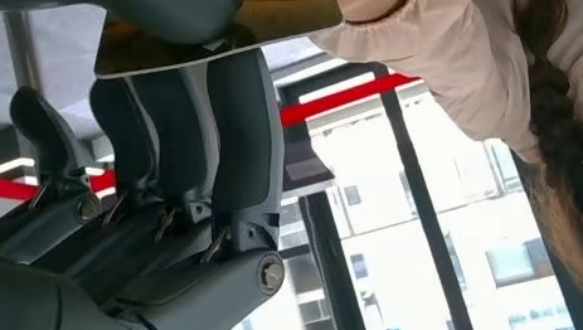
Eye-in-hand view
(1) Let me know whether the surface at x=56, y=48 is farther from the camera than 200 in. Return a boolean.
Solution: False
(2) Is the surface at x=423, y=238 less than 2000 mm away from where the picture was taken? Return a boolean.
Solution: False
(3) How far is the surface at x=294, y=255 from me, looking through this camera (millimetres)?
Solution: 3589 mm
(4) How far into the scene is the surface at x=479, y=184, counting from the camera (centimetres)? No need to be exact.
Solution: 345 cm
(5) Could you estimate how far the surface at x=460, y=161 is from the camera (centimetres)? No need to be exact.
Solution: 350 cm
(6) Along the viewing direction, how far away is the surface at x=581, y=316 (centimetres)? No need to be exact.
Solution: 306 cm
